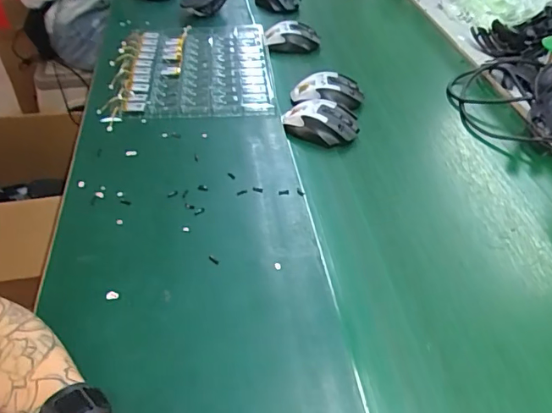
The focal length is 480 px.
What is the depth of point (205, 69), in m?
0.822
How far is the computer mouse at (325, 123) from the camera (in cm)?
71.7
